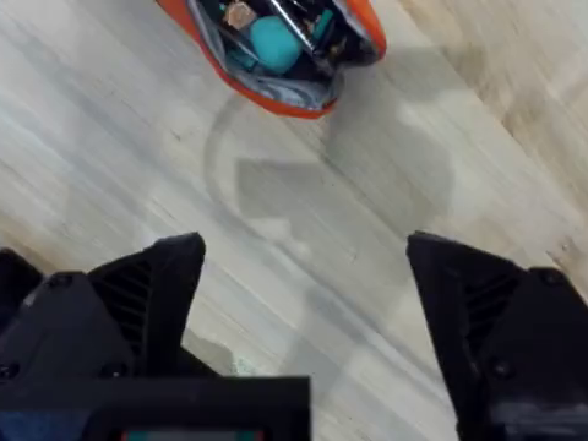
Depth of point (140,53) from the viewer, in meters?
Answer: roughly 0.375 m
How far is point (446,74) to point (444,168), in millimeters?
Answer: roughly 83 mm
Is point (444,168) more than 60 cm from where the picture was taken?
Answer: no
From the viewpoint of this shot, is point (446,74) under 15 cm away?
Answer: no
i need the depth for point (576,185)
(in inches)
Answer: roughly 16.2 in
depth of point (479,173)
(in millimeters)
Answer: roughly 409 mm
